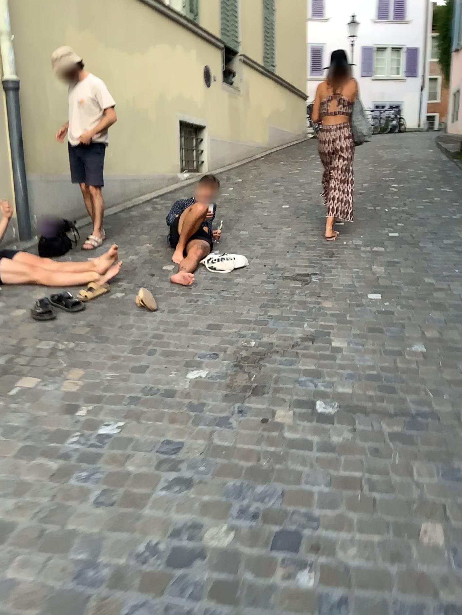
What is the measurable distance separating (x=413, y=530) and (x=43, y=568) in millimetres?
1119

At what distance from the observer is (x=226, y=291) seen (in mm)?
3763

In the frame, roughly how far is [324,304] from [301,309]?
0.18 m

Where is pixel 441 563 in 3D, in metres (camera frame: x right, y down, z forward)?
(0.61, 0.74, 1.57)

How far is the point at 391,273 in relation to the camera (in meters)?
4.03

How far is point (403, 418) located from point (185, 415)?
3.02 ft

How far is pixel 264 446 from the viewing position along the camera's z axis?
2.10 m

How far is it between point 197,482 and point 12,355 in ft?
4.70

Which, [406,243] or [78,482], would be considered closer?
[78,482]

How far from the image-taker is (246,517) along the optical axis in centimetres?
174

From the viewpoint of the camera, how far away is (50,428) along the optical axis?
7.27ft

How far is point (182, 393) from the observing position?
2.47 meters

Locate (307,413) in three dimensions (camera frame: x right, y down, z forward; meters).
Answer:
(0.33, 0.45, 2.32)

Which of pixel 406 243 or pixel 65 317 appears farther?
pixel 406 243

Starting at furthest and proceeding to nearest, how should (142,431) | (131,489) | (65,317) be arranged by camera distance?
(65,317)
(142,431)
(131,489)

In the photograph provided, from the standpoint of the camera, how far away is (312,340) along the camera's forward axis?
118 inches

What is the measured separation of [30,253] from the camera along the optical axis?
4.26m

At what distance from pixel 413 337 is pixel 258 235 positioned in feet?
7.08

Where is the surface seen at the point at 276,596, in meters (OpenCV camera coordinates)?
(0.12, 0.78, 1.46)

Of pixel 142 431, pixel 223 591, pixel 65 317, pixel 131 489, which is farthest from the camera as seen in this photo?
pixel 65 317

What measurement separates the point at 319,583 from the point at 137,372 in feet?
4.66

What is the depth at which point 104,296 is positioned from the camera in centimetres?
370
